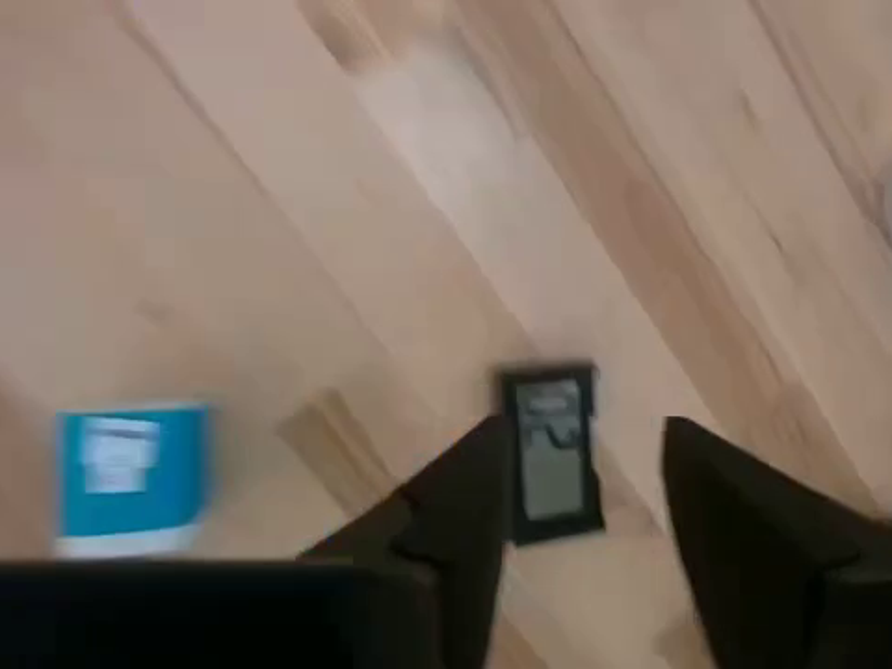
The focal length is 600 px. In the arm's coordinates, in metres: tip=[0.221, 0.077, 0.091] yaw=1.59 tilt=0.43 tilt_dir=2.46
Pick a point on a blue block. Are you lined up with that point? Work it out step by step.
Blue block: at (129, 472)
Spot straight below the gripper: (477, 381)
Offset right in the image ≈ -0.095 m
Offset up in the image ≈ -0.017 m
Image right, in the arm's axes = (cos(yaw), sin(yaw)) = (cos(1.59), sin(1.59)) = (-0.019, 1.000)
Image up, in the arm's axes = (-sin(yaw), cos(yaw)) = (-1.000, -0.019)
Move = offset right · image right + offset up · image up = -0.095 · (-0.019, 1.000) + (-0.017) · (-1.000, -0.019) = (0.019, -0.095) m
New position = tip + move = (0.221, 0.077) + (0.019, -0.095) = (0.240, -0.018) m
Distance to move = √(0.019² + (-0.095)²) = 0.097 m
Lined up (within 0.02 m)? 0.097 ≥ 0.02, so no
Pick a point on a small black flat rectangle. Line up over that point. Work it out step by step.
Small black flat rectangle: at (550, 452)
Spot straight below the gripper: (477, 381)
Offset right in the image ≈ 0.026 m
Offset up in the image ≈ -0.025 m
Image right, in the arm's axes = (cos(yaw), sin(yaw)) = (cos(1.59), sin(1.59)) = (-0.019, 1.000)
Image up, in the arm's axes = (-sin(yaw), cos(yaw)) = (-1.000, -0.019)
Move = offset right · image right + offset up · image up = 0.026 · (-0.019, 1.000) + (-0.025) · (-1.000, -0.019) = (0.025, 0.026) m
New position = tip + move = (0.221, 0.077) + (0.025, 0.026) = (0.246, 0.103) m
Distance to move = √(0.025² + 0.026²) = 0.036 m
Lined up to begin with (within 0.02 m)? 0.036 ≥ 0.02, so no
